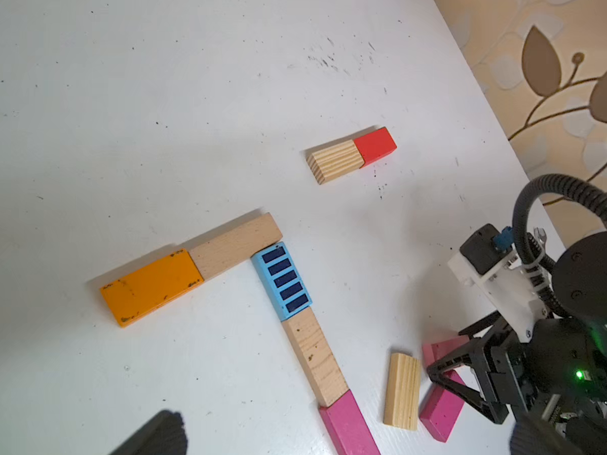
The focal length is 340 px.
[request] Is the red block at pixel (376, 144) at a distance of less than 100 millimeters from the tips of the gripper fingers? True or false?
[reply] false
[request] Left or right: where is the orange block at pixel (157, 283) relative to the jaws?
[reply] left
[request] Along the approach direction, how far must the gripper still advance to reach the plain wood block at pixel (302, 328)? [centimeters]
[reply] approximately 15.8 centimeters
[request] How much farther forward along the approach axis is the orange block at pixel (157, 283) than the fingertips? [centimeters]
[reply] approximately 13.5 centimeters
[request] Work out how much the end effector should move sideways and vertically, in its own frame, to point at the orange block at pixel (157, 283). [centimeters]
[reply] 13.5 centimeters to the left and 4.6 centimeters down
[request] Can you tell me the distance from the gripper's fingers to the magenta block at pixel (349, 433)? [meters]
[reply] approximately 0.207 meters
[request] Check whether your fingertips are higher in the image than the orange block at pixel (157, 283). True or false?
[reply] false
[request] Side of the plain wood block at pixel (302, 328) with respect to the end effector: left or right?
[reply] left
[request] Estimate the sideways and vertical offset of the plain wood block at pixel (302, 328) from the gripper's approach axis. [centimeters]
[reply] 4.0 centimeters to the left and 10.3 centimeters down
